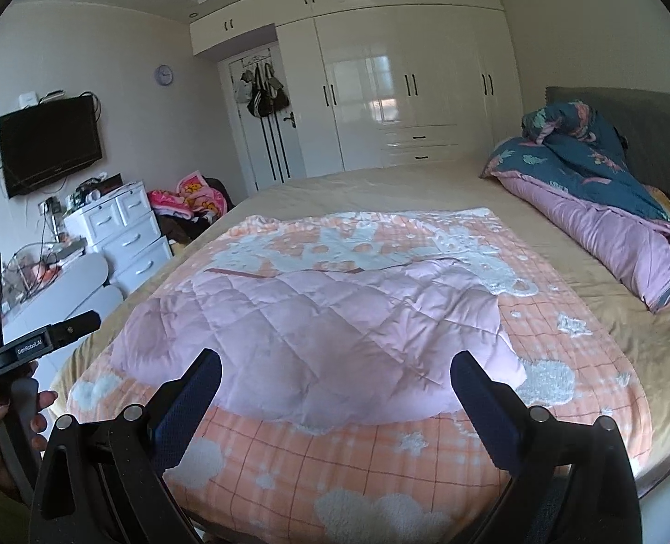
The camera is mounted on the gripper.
the spot at pixel (192, 233) distance from viewpoint:
6 feet
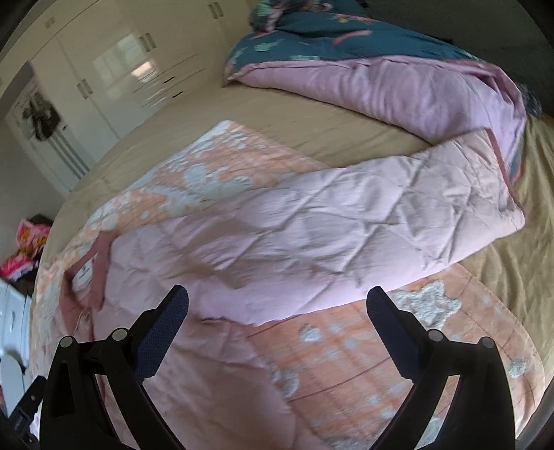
the spot at pixel (157, 236) distance from viewpoint:
1 foot
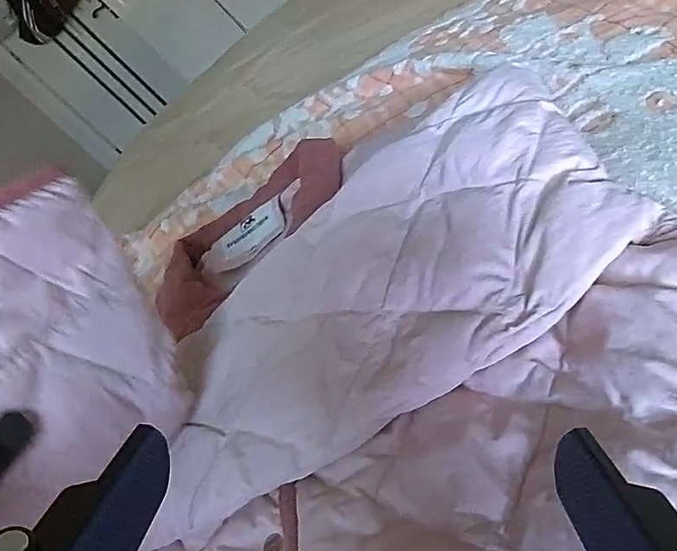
the spot at pixel (191, 70) distance from viewpoint:
8 feet
